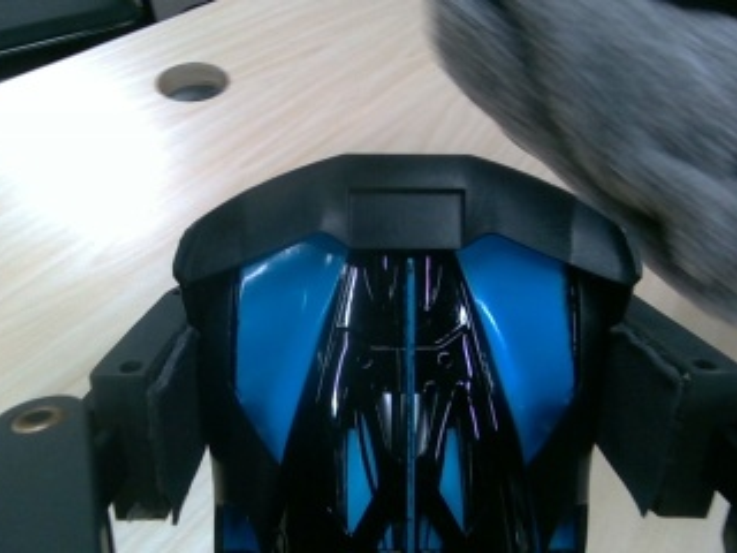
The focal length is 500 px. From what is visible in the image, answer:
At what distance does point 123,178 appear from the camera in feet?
0.908

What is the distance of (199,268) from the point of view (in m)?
0.074

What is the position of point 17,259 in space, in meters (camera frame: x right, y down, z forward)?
(-0.172, -0.008, 0.235)

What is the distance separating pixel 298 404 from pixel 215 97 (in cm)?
30.7

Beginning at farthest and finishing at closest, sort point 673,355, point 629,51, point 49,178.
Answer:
point 49,178, point 629,51, point 673,355

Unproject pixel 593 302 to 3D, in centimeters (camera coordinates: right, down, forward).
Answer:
(3.4, 0.4, 7.8)

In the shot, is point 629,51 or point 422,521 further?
point 629,51

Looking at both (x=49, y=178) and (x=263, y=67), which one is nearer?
(x=49, y=178)

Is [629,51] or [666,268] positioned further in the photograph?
[666,268]

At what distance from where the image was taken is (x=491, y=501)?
0.077 m

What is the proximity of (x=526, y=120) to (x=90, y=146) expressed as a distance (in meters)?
0.258

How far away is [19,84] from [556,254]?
0.380 m

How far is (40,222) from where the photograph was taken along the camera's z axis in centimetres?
25.1

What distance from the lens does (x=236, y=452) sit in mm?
77

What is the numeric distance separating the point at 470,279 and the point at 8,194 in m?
0.284

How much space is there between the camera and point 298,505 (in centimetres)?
7.7

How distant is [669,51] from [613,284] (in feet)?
0.271

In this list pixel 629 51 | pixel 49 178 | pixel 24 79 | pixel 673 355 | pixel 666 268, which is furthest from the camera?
pixel 24 79

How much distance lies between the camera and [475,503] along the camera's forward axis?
0.077 metres

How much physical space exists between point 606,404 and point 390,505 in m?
0.037

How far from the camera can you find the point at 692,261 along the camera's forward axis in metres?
0.141

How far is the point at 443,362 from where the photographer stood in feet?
0.248

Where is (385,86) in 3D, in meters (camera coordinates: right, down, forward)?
(0.012, -0.137, 0.361)
